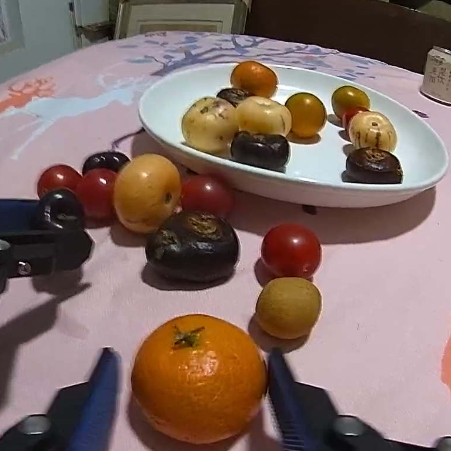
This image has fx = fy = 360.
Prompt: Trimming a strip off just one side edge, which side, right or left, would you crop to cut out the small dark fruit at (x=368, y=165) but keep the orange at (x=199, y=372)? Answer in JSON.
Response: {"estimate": "right"}

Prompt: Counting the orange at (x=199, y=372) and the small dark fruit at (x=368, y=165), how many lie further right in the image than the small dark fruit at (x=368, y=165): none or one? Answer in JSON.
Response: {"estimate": "none"}

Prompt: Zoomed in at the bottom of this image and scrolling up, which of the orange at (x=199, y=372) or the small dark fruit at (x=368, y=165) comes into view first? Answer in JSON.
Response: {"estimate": "the orange"}

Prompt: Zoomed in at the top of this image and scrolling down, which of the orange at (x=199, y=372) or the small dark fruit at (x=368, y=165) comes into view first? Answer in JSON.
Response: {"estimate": "the small dark fruit"}

